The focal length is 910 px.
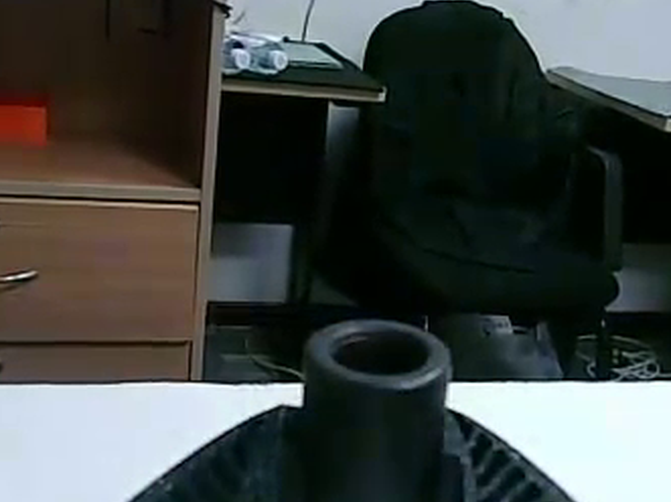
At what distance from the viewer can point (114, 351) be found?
4.073 feet

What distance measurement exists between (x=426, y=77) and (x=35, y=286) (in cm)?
86.8

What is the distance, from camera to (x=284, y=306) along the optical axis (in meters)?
2.029

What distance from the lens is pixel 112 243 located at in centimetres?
119.6

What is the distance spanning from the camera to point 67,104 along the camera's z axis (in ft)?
4.661

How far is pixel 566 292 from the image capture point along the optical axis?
1.593 m

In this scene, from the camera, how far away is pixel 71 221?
3.871ft

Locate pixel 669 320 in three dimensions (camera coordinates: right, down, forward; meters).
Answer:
(0.857, 0.178, 2.287)

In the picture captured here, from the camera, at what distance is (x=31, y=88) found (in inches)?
55.38

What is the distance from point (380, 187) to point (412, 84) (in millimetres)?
209

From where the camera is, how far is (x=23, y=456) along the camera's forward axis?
36.1 centimetres

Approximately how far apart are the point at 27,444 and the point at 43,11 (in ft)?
3.715

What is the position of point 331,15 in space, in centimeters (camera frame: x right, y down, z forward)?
(-0.7, -52.6, 207.9)

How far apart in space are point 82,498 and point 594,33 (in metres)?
2.077

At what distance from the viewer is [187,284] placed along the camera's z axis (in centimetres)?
122.1

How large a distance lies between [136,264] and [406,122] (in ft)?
2.301

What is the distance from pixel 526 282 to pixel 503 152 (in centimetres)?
30.9

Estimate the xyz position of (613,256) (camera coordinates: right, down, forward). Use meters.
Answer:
(0.513, 0.009, 1.660)
